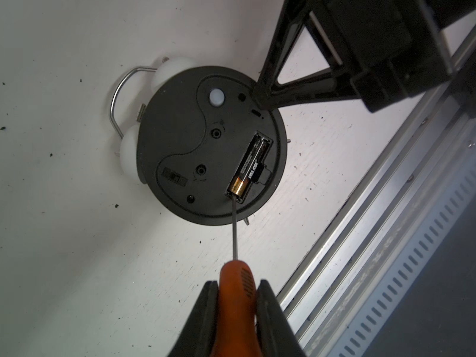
The battery at (248, 165) is how far from the camera, in millimetres?
=> It's 155 mm away.
How far off is pixel (362, 271) from whoever took this picture, in millimetres?
=> 241 mm or so.
Is pixel (330, 99) less than 73 mm out from the lens? Answer yes or no.
=> No.
Compare the depth of pixel (333, 28) and pixel (268, 313). Which is farther?
=> Pixel (333, 28) is more distant.
